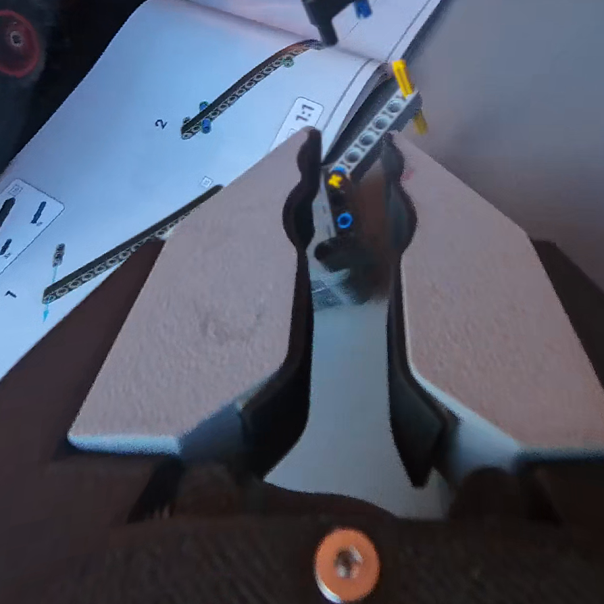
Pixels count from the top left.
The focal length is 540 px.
[request] How much farther away does the open instruction booklet at column 154, row 134 sit than the point at column 249, row 209 (mm)? Just the number.
[reply] 134
[request] Would you say the point at column 81, row 188 or the yellow axle at column 407, row 92 is farther from the camera?
[reply] point at column 81, row 188
[request] So how far away from us is the point at column 421, row 246 in this picture (mm)? Just the number.
[reply] 92
[request] Let me know how far beyond the point at column 238, row 273 the point at column 343, row 163 sits along the viewing direction. Report lengths in mm. Just the number.
[reply] 84
